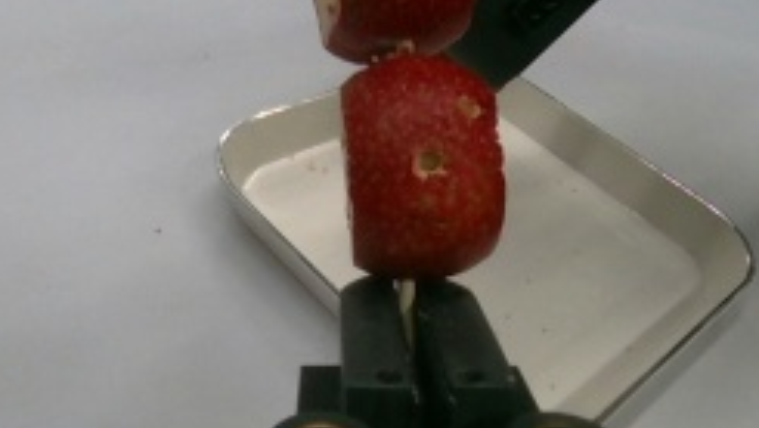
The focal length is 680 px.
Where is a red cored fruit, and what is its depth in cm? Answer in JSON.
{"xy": [425, 159], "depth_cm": 8.6}
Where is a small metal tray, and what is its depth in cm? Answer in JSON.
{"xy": [611, 277], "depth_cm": 23.8}
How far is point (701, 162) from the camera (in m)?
0.306
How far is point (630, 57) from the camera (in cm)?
36.6
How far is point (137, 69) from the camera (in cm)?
27.8
